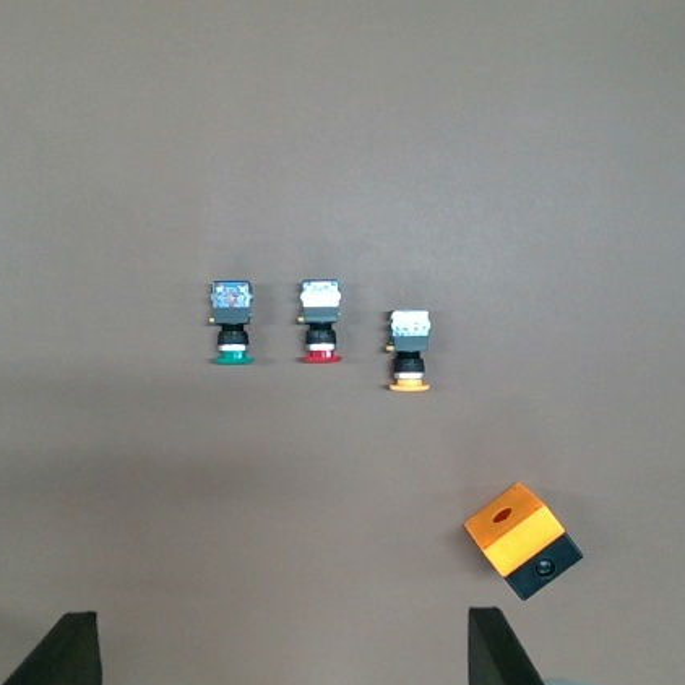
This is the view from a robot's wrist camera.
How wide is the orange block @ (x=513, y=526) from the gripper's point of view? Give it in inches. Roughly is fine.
3 inches
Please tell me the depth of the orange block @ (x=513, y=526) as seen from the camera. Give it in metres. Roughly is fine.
0.57 metres
